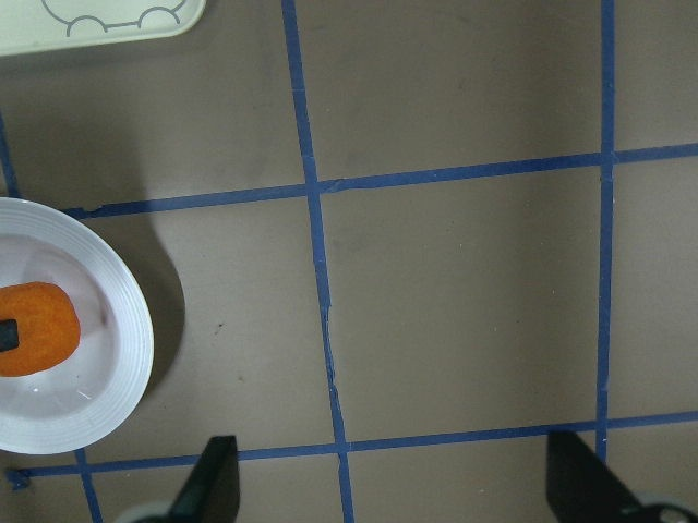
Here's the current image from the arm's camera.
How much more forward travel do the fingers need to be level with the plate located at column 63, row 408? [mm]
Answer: 270 millimetres.
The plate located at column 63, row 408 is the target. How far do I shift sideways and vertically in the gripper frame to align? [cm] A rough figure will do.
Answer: Shift 26 centimetres to the left and 9 centimetres down.
